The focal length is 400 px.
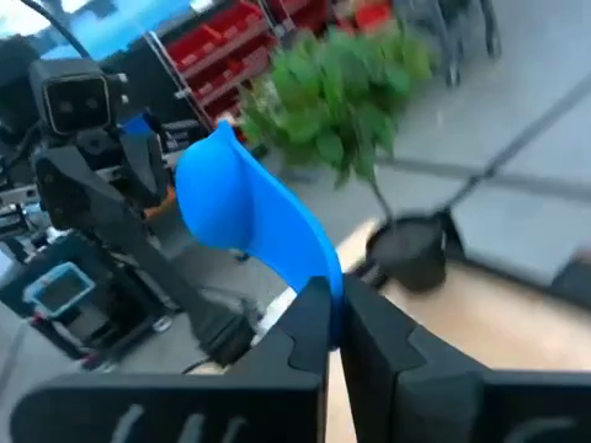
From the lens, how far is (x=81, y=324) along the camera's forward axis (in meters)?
2.41

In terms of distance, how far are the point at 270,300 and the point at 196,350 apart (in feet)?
1.60

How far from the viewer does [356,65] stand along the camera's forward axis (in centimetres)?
42.1

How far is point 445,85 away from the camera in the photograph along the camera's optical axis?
3.42 meters

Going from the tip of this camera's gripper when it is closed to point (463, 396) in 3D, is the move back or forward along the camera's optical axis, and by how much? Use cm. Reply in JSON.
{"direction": "back", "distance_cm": 6.9}

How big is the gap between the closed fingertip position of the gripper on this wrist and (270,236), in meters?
0.03

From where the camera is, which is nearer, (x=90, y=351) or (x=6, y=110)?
(x=6, y=110)

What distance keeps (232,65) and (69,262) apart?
107.47 inches

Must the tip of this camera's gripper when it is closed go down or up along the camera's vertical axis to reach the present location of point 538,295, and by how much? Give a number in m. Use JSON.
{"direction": "down", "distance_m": 0.079}

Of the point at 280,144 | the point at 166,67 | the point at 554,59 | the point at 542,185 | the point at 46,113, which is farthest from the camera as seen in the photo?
the point at 166,67

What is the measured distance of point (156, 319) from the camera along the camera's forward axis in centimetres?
257.1

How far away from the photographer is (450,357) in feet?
0.20

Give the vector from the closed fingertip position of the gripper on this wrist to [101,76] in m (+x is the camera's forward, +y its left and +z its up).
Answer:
(0.191, 0.156, 0.129)

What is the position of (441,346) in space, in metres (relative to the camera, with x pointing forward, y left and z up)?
(0.066, -0.024, -0.021)

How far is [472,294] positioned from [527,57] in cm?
316.7

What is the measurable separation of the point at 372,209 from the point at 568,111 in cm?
121.0

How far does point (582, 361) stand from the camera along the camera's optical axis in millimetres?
438

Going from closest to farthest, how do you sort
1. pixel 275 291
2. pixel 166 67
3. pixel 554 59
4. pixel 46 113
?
pixel 46 113, pixel 275 291, pixel 554 59, pixel 166 67

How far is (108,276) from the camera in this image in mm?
2458

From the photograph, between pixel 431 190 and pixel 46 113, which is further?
pixel 431 190

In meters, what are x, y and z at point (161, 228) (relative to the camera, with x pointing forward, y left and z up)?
(3.913, 1.321, -0.067)

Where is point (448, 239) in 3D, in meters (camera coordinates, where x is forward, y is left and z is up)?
(0.679, -0.259, -0.030)

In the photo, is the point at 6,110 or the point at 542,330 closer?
the point at 6,110

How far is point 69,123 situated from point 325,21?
14.426 ft

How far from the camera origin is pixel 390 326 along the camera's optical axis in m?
0.07

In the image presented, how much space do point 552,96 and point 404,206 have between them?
1.15 metres

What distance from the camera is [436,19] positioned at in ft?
10.27
